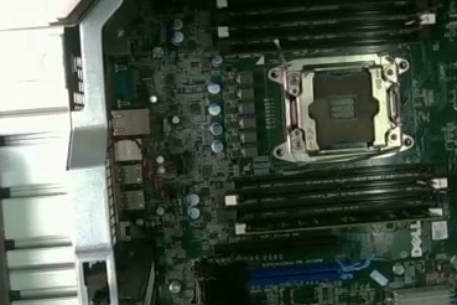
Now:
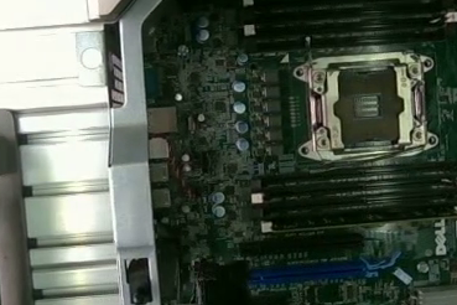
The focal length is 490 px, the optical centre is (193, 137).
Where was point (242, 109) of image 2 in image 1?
[217, 111]
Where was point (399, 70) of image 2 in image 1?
[374, 71]
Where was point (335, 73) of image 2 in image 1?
[310, 75]
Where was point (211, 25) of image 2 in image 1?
[185, 27]
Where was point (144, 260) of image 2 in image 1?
[102, 264]
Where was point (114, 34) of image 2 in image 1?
[75, 37]
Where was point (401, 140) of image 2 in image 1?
[377, 142]
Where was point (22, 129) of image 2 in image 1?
[0, 131]
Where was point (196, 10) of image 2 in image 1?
[171, 12]
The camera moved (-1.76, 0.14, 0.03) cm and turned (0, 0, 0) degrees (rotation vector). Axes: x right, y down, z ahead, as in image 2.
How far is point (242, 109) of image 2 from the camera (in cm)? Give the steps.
Match in image 1: (217, 111)
Lens distortion: small
With the camera's turn undone = (217, 111) rotated by (0, 0, 0) degrees = (217, 111)
Disparity in x = 217 - 242 = -25 px
Pixels from centre = 217 - 193 = 24 px
Depth = (focal length * move right - pixels from centre * move ahead) / disparity = (490 * (-1.76) - 24 * 0.03) / (-25) = (-862.4 - 0.72) / (-25) = -863.12 / (-25) = 34.5 cm
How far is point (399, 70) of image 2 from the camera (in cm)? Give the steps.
Match in image 1: (374, 71)
Lens distortion: small
With the camera's turn undone = (374, 71) rotated by (0, 0, 0) degrees = (374, 71)
Disparity in x = 374 - 399 = -25 px
Pixels from centre = 374 - 193 = 181 px
Depth = (focal length * move right - pixels from centre * move ahead) / disparity = (490 * (-1.76) - 181 * 0.03) / (-25) = (-862.4 - 5.43) / (-25) = -867.83 / (-25) = 34.7 cm
